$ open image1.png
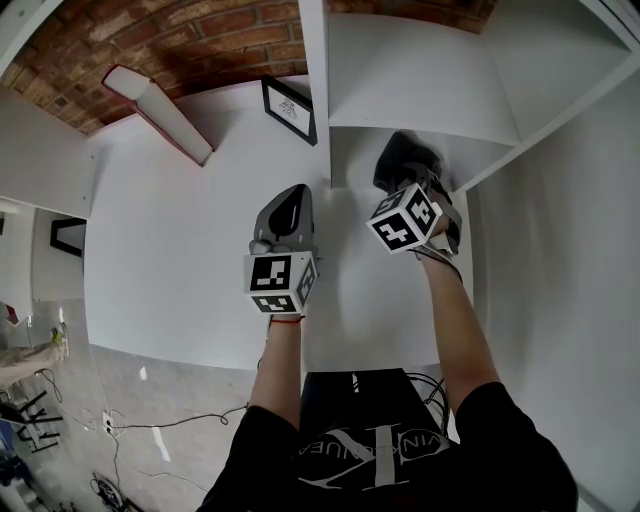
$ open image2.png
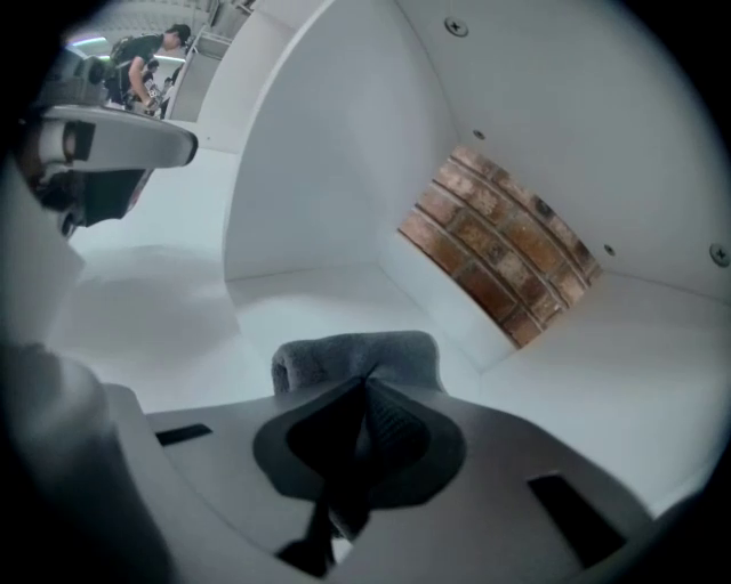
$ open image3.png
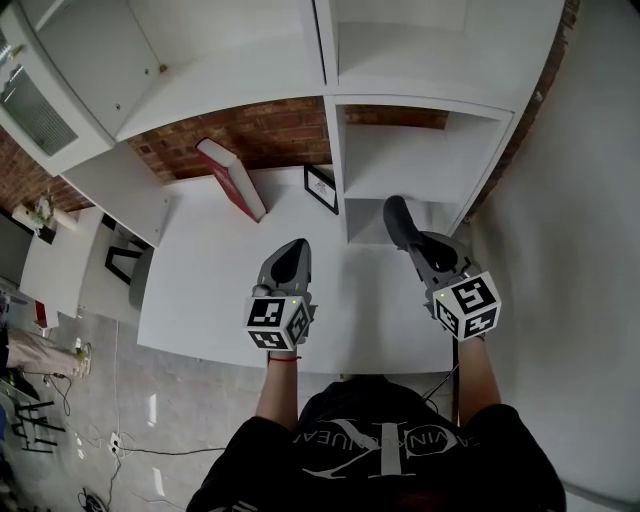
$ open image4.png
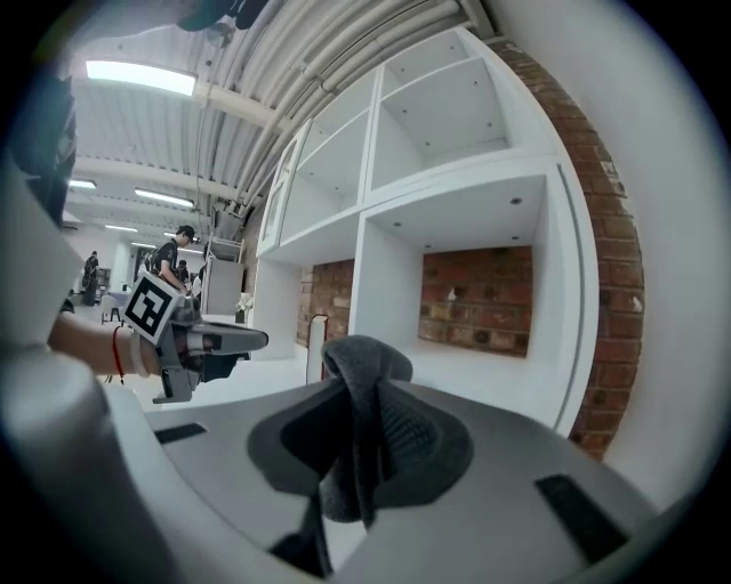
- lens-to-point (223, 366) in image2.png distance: 9.5 centimetres
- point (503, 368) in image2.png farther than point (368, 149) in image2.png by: 7.1 centimetres
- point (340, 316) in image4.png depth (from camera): 77.5 centimetres
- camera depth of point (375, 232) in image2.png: 23.1 centimetres
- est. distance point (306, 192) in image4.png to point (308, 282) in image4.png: 52.0 centimetres
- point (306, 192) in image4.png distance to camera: 61.9 centimetres
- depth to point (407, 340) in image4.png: 40.2 centimetres
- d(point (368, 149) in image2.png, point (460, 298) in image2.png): 21.9 centimetres
